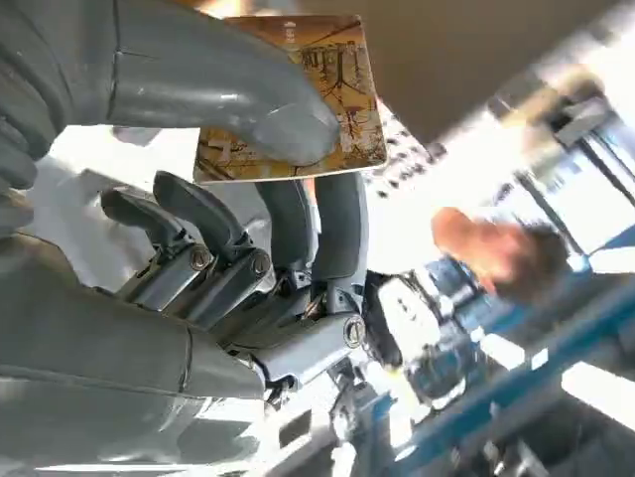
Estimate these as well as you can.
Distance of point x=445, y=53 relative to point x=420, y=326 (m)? 1.878 m
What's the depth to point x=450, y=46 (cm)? 31.1 cm
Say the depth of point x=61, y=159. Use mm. 458 mm
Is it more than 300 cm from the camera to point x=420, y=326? No
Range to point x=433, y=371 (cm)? 208.9 cm
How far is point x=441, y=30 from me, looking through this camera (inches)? 12.5 in
